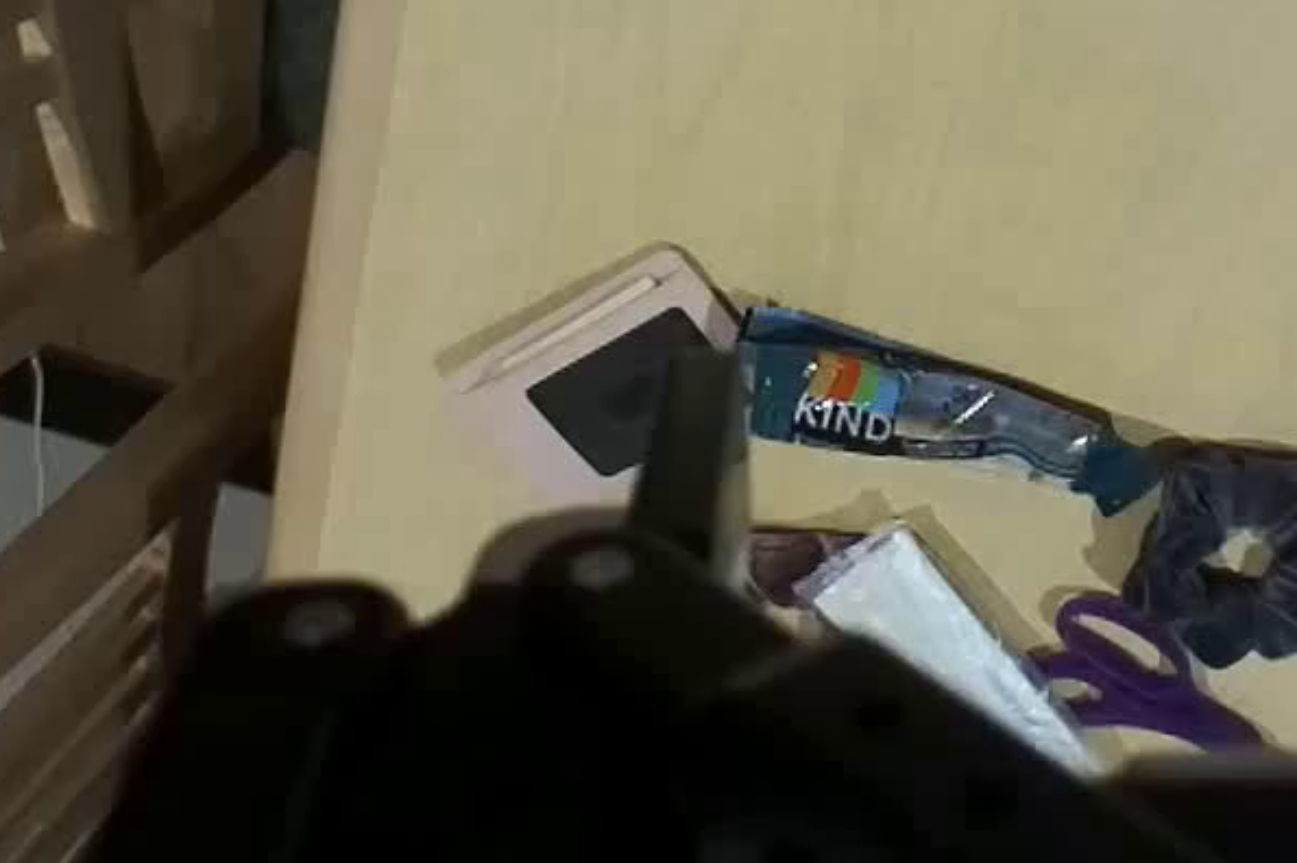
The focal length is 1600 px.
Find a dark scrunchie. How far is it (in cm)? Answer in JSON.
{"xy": [1261, 491], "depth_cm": 60.5}
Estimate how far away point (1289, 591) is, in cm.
62.5
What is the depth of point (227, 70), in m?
0.894
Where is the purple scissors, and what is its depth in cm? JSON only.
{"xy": [1145, 694], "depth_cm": 67.2}
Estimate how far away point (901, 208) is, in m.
0.570
